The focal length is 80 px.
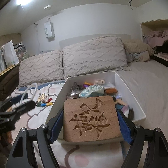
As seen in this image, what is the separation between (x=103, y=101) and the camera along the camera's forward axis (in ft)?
0.352

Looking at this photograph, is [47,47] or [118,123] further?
[47,47]

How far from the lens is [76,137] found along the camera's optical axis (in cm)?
8.0

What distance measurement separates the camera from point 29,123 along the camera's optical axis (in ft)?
1.000

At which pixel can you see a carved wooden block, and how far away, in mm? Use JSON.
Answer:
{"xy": [91, 119], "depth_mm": 92}

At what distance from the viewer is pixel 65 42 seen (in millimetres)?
1134

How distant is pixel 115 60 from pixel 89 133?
0.744 metres

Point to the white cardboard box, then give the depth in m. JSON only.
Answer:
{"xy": [124, 91], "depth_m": 0.279}

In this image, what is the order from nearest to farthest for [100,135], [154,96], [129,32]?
[100,135] < [154,96] < [129,32]

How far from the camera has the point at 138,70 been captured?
0.609 metres

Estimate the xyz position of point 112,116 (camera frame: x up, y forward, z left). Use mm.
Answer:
(-42, 92, -36)

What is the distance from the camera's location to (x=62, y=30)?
1.039 m

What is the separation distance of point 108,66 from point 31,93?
738 mm

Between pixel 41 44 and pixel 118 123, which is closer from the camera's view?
pixel 118 123

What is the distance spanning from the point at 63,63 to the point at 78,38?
0.542 meters

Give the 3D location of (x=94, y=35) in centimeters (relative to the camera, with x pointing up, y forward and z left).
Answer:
(74.5, 104.1, -14.7)

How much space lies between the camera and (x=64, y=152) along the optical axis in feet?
0.599

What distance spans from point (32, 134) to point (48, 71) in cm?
82.2

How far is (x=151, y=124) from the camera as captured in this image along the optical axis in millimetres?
191
